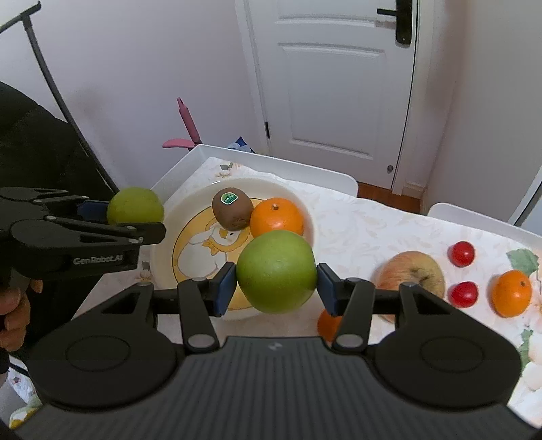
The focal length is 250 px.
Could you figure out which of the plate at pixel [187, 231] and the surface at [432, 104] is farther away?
the surface at [432, 104]
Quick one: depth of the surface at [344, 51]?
91.0 centimetres
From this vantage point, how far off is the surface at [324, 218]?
32.1 centimetres
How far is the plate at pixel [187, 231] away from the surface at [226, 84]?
99.6 centimetres
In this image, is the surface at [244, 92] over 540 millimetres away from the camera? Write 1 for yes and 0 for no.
1
